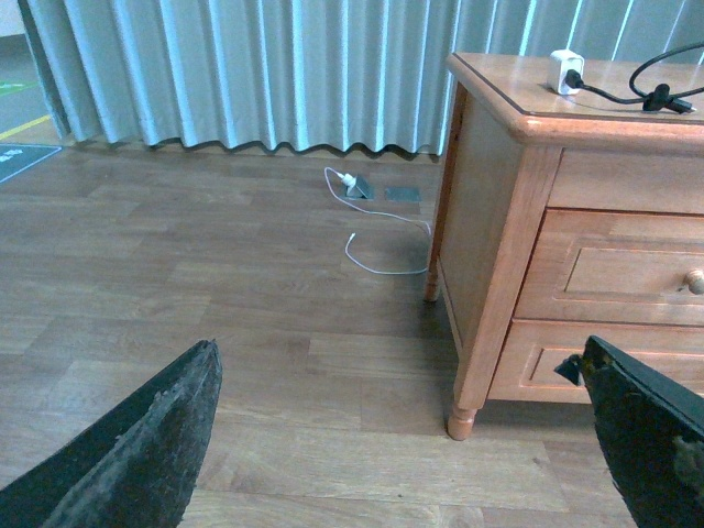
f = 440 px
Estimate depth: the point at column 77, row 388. The camera is 763 mm from the point at column 77, row 388.
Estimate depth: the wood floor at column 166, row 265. The camera is 1082 mm from the wood floor at column 166, row 265.
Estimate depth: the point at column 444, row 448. The camera is 683 mm from the point at column 444, row 448.
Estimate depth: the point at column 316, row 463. The camera is 657 mm from the point at column 316, row 463.
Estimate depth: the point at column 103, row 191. The camera is 1429 mm from the point at column 103, row 191.
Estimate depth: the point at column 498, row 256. The camera is 483 mm from the point at column 498, row 256.
